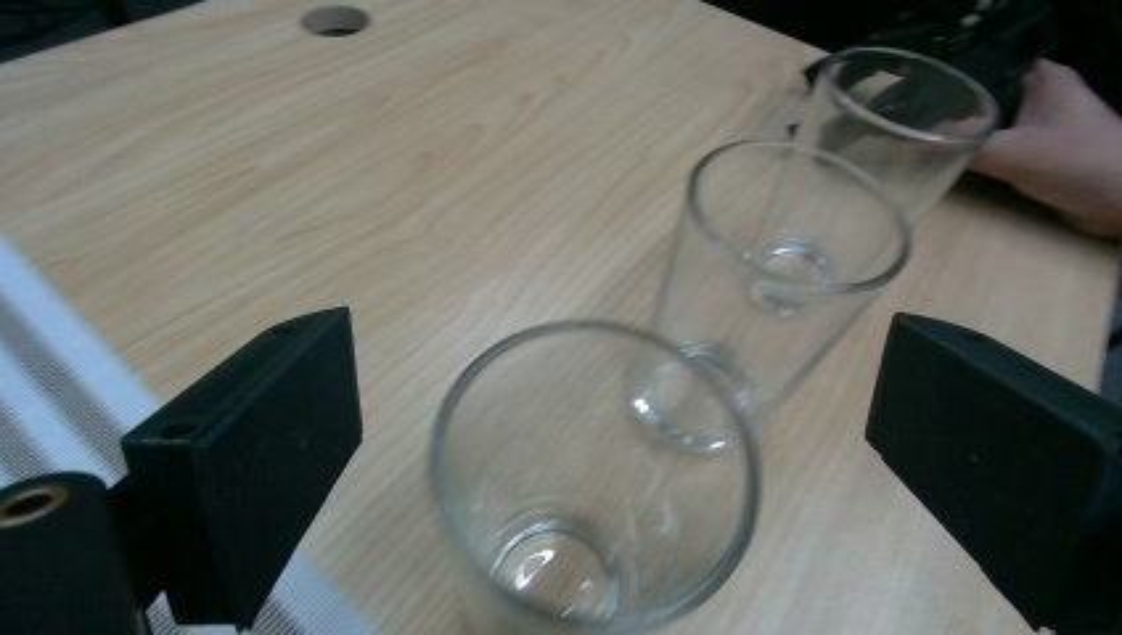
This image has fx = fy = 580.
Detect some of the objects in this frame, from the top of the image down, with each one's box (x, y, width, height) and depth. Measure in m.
1. clear drinking glass: [632, 140, 278, 310], 0.215 m
2. striped white cloth: [0, 235, 378, 400], 0.222 m
3. clear drinking glass: [429, 323, 330, 312], 0.200 m

